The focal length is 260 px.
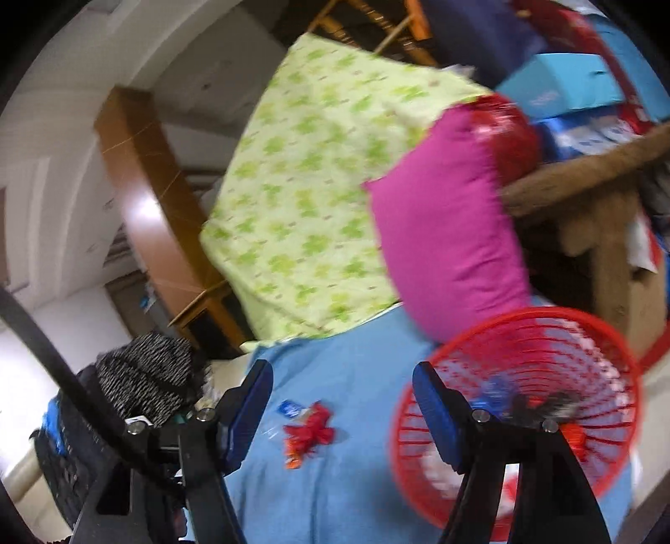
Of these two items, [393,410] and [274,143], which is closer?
[393,410]

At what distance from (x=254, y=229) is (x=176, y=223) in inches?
19.00

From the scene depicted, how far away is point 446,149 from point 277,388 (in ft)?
2.632

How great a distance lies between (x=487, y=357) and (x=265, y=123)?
4.449ft

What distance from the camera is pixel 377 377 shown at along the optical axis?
52.7cm

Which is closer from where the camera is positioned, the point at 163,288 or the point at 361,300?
the point at 361,300

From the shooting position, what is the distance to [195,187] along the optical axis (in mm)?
3461

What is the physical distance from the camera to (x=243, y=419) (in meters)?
0.079

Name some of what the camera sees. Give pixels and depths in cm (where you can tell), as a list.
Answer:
- black-and-white knitted garment (147, 377): 83.0 cm
- red mesh basket (586, 335)

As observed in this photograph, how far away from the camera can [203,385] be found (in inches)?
40.44

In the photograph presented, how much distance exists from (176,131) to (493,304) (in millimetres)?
3205

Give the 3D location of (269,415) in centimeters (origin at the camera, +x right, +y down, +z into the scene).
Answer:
(-20.0, 34.3, 65.6)

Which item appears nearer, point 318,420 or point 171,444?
point 171,444

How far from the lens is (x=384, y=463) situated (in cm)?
31.7

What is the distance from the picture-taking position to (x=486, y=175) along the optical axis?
22.5 cm

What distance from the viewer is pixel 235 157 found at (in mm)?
1162

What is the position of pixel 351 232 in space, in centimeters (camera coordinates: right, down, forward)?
(5.4, -27.0, 109.7)

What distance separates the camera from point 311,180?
1087 mm
